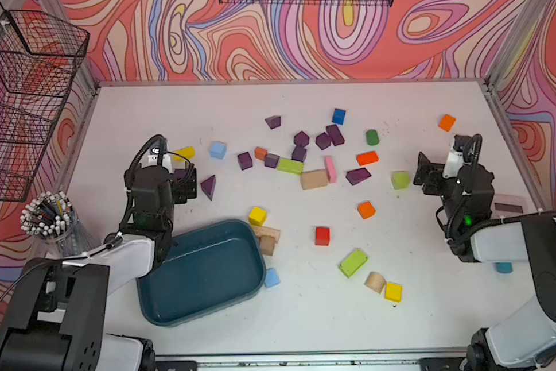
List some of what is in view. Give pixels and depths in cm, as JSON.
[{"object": "lime green long brick", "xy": [295, 167], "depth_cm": 104.4}, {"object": "yellow cube brick", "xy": [393, 292], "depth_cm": 85.0}, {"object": "natural wood block", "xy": [310, 180], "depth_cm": 101.6}, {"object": "purple flat brick", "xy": [354, 176], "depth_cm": 101.8}, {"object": "round wood brick", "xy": [375, 280], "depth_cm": 86.1}, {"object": "purple cube brick", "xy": [336, 136], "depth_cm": 109.6}]
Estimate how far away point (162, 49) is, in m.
1.174
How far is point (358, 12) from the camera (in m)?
1.100
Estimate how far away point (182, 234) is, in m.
0.867
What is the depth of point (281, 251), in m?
0.916
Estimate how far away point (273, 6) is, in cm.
108.2
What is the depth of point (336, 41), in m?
1.171
